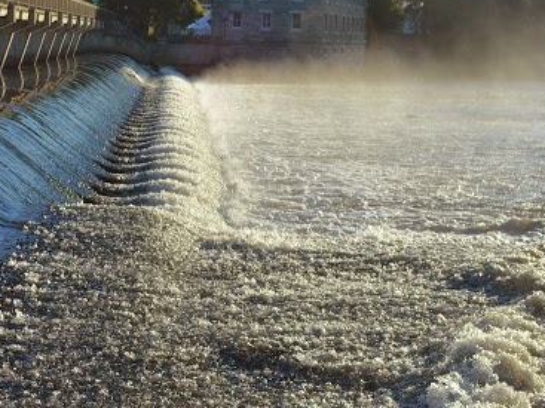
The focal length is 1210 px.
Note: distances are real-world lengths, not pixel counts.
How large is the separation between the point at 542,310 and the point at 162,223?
5.39 meters

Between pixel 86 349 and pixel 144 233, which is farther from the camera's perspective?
pixel 144 233

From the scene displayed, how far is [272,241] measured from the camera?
16.0 m

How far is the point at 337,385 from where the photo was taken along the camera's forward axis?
10038 millimetres

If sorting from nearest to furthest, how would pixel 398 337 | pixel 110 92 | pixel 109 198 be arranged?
1. pixel 398 337
2. pixel 109 198
3. pixel 110 92

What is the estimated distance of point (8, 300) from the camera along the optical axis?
11540 millimetres

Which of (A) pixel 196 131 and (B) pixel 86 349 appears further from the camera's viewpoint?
(A) pixel 196 131

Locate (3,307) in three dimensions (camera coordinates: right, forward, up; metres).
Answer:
(-2.52, 11.28, -0.98)

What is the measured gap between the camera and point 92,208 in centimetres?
1694

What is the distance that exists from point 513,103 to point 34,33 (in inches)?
919

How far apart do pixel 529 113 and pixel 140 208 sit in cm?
3679

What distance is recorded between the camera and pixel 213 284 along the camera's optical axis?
13245mm

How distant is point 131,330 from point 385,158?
1864 cm

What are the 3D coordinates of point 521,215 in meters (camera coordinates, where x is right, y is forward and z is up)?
(3.92, 19.92, -0.16)

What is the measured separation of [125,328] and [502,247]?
700cm

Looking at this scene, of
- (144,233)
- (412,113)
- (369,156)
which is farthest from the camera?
(412,113)

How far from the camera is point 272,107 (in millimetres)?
51234

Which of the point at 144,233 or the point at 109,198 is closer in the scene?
the point at 144,233

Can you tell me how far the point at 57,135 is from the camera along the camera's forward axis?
78.7 feet

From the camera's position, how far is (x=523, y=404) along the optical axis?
979 centimetres

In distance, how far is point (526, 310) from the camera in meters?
12.7

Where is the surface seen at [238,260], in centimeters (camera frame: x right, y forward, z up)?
(-42, 1458, -67)

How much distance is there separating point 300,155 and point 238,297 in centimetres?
1666
